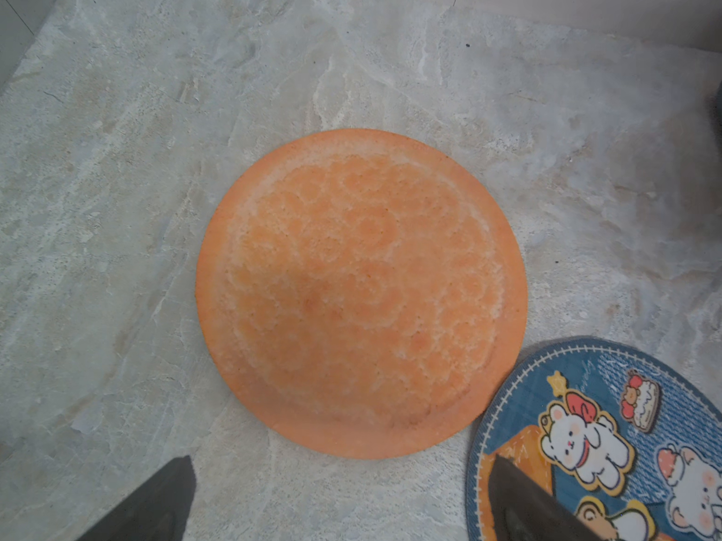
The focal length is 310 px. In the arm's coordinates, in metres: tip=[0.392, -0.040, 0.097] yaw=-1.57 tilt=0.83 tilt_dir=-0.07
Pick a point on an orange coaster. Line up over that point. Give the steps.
Orange coaster: pixel (359, 307)
Going straight down, the gripper lands at: (335, 438)
Offset right in the picture ≈ 0.013 m
Offset up in the picture ≈ 0.067 m
Picture right, in the arm's axes = (cos(yaw), sin(yaw)) = (cos(-1.57), sin(-1.57)) = (0.001, -1.000)
Picture up, in the arm's axes = (-sin(yaw), cos(yaw)) = (1.000, 0.001)
Move = offset right × picture right + offset up × picture up = 0.013 × (0.001, -1.000) + 0.067 × (1.000, 0.001) = (0.067, -0.013) m
New position = tip + move = (0.392, -0.040) + (0.067, -0.013) = (0.459, -0.053) m
Distance to move = √(0.067² + (-0.013)²) = 0.068 m
Already lined up (within 0.02 m)? 0.068 ≥ 0.02, so no
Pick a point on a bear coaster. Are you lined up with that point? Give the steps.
Bear coaster: pixel (631, 456)
Going straight down, the gripper lands at: (335, 438)
Offset right in the picture ≈ 0.172 m
Offset up in the picture ≈ -0.011 m
Picture right, in the arm's axes = (cos(yaw), sin(yaw)) = (cos(-1.57), sin(-1.57)) = (0.001, -1.000)
Picture up, in the arm's axes = (-sin(yaw), cos(yaw)) = (1.000, 0.001)
Move = offset right × picture right + offset up × picture up = 0.172 × (0.001, -1.000) + (-0.011) × (1.000, 0.001) = (-0.011, -0.172) m
New position = tip + move = (0.392, -0.040) + (-0.011, -0.172) = (0.381, -0.212) m
Distance to move = √((-0.011)² + (-0.172)²) = 0.172 m
Lined up (within 0.02 m)? 0.172 ≥ 0.02, so no
